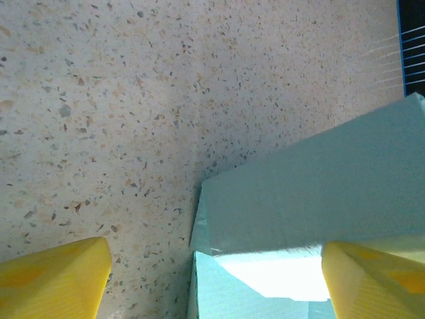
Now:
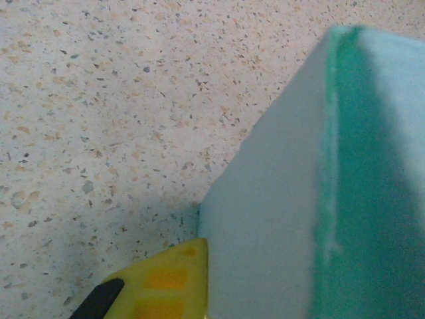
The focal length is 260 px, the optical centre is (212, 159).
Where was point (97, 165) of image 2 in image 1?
[77, 92]
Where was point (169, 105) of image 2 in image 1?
[154, 56]
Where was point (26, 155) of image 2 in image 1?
[4, 59]
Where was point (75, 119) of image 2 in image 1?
[62, 39]
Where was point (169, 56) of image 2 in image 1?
[163, 10]
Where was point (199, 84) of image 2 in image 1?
[183, 46]
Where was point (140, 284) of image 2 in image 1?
on the gripper
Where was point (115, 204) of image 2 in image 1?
[89, 134]
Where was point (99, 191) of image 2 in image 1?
[76, 118]
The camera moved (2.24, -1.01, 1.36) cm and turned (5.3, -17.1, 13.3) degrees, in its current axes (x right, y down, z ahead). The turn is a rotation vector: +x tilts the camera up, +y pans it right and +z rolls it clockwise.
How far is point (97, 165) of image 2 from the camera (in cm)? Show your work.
Match in image 1: (77, 92)
Lens distortion: small
With the camera's turn undone = (77, 92) rotated by (-5.3, 17.1, -13.3) degrees = (158, 143)
Parallax in x = 158 − 97 = 61 px
Pixels from centre = 158 − 212 = -54 px
Depth = (focal length × move right − pixels from centre × move ahead) ÷ parallax = (260 × 2.24 − (-54) × 1.36) ÷ 61 = (582.4 − (-73.44)) ÷ 61 = 655.84 ÷ 61 = 10.8 cm
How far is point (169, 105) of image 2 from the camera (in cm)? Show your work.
Match in image 1: (154, 56)
Lens distortion: small
With the camera's turn undone = (154, 56) rotated by (-5.3, 17.1, -13.3) degrees = (214, 92)
Parallax in x = 214 − 169 = 45 px
Pixels from centre = 214 − 212 = 2 px
Depth = (focal length × move right − pixels from centre × move ahead) ÷ parallax = (260 × 2.24 − 2 × 1.36) ÷ 45 = (582.4 − 2.72) ÷ 45 = 579.68 ÷ 45 = 12.9 cm
